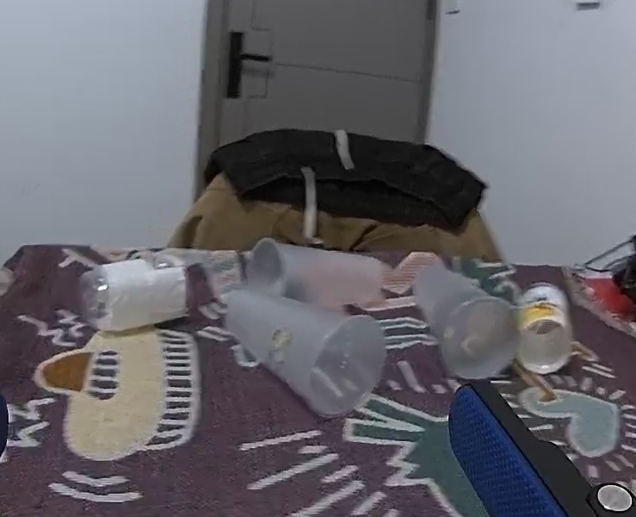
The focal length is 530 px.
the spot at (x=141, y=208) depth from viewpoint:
1.84 meters
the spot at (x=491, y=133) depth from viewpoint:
1.64 meters
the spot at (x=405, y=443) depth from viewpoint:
0.41 meters
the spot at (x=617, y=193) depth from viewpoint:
1.14 meters
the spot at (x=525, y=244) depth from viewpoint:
1.50 meters
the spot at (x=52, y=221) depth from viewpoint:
1.75 meters
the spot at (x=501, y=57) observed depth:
1.55 meters
